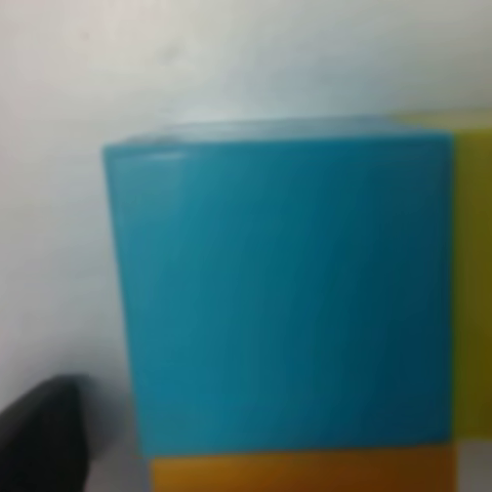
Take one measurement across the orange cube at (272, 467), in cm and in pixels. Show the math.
Real span ≈ 3.9 cm
Opposite edges: (152, 467), (455, 467)
Span in the image = 455 − 152 = 303 px
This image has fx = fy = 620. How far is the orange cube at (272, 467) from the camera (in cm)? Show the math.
Depth = focal length × real span ÷ span in the image = 620 × 3.9 ÷ 303 = 8.0 cm
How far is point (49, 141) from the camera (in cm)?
10.8
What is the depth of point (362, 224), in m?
0.069
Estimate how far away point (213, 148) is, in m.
0.066
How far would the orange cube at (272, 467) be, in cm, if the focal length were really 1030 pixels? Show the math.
Depth = focal length × real span ÷ span in the image = 1030 × 3.9 ÷ 303 = 13.3 cm
